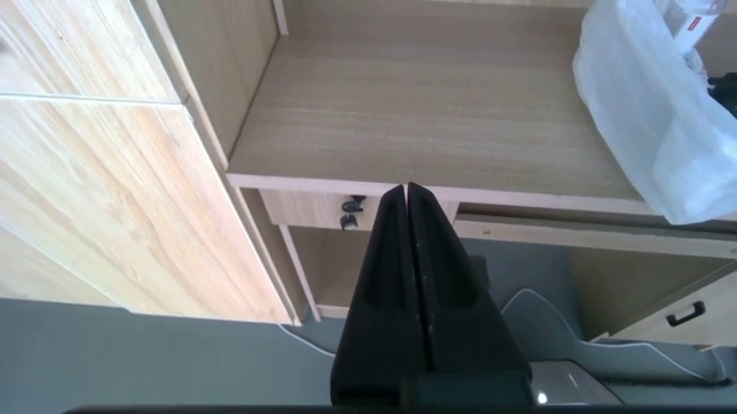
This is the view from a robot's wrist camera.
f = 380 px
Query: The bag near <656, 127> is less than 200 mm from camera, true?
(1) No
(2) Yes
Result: (1)
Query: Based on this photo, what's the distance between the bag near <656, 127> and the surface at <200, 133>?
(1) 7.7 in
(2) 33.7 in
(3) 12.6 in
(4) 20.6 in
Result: (4)
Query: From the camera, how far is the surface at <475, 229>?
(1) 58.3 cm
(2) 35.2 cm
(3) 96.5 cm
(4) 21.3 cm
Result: (1)
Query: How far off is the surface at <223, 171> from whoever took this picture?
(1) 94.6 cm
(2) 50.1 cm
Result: (2)
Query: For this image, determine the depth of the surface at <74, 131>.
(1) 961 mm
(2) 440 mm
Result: (2)
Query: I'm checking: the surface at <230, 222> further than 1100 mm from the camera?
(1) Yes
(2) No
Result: (2)
